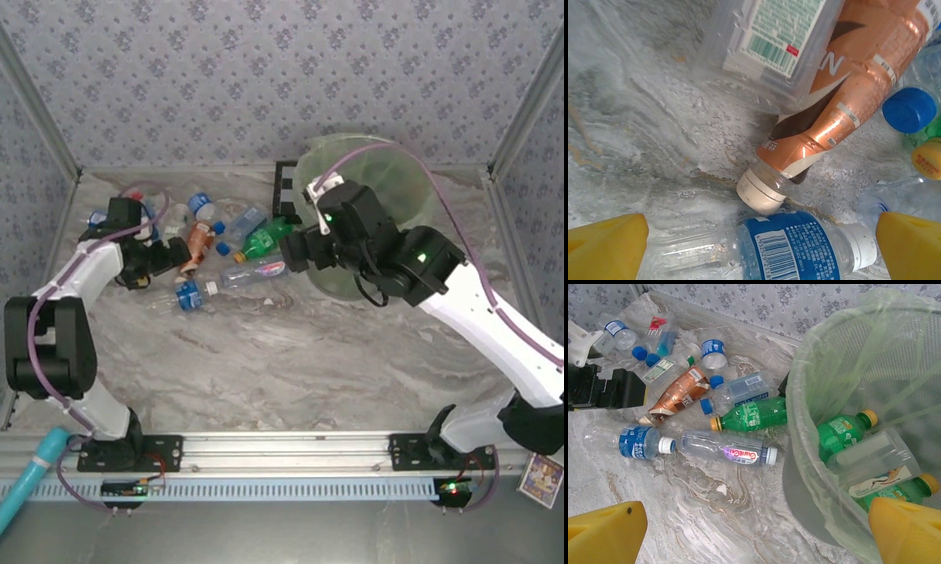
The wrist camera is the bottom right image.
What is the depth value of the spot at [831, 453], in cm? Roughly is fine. 34 cm.
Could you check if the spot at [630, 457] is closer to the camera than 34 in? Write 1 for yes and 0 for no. 1
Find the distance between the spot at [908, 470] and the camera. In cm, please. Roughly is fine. 28 cm.
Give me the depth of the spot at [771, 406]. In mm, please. 444 mm.
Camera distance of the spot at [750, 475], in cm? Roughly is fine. 44 cm.
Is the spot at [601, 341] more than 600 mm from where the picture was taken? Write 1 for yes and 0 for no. 0
